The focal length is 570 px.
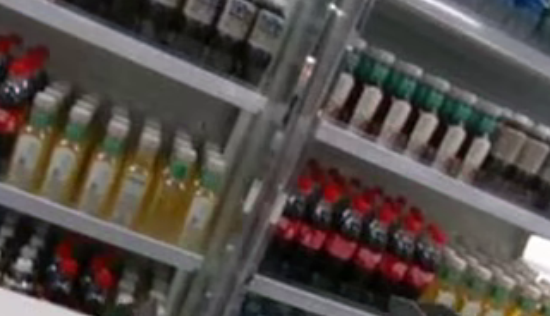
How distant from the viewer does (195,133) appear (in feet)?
4.760

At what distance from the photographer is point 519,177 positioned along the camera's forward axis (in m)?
1.384

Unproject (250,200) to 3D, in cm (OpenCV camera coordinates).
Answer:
(-5.0, 8.2, 110.3)

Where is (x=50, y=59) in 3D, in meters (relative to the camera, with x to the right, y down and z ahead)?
(-0.544, -0.239, 1.349)

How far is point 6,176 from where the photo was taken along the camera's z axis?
108.7cm

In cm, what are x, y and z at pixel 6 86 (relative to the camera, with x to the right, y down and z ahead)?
(-51.6, -13.6, 105.9)

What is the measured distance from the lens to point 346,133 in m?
1.230

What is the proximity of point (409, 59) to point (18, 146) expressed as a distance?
39.68 inches

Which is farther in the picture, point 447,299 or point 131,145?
point 447,299

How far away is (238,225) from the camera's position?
3.644 ft

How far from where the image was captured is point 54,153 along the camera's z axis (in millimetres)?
1094

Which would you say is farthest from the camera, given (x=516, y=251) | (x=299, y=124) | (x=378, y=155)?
(x=516, y=251)

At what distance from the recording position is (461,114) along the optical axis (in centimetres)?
132.4

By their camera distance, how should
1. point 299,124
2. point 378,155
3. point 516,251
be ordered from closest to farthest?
point 299,124, point 378,155, point 516,251

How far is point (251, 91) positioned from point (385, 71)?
1.040ft

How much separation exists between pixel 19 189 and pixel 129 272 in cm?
33.5

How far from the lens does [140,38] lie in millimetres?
1122

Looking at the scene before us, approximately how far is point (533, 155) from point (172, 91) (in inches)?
34.99

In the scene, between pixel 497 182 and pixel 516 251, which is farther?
pixel 516 251

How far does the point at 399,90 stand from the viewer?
50.52 inches

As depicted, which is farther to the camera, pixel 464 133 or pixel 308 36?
pixel 464 133

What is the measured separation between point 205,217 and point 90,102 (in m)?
0.342

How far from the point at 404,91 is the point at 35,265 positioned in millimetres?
881
